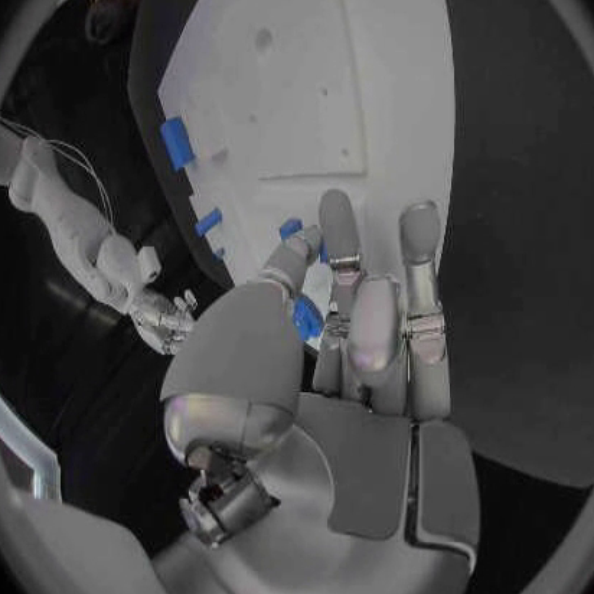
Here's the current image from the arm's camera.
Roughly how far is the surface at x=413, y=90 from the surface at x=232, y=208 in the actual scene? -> Just about 21.5 centimeters.
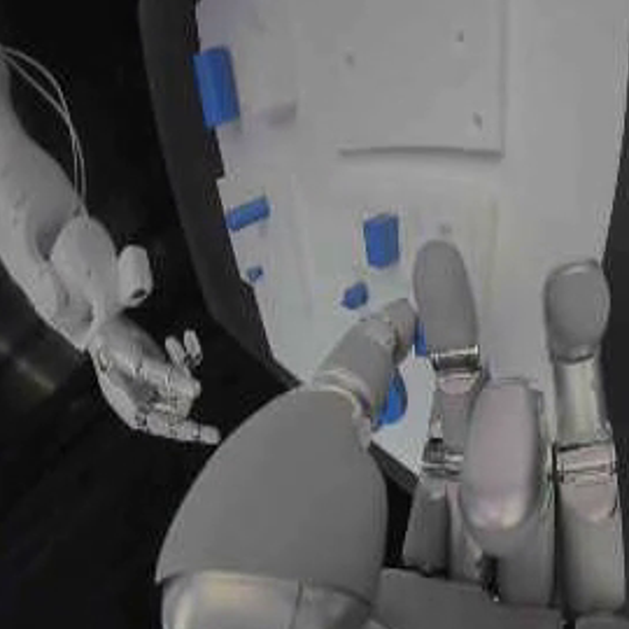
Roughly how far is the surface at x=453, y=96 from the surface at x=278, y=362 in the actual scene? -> Just about 41.5 centimeters.
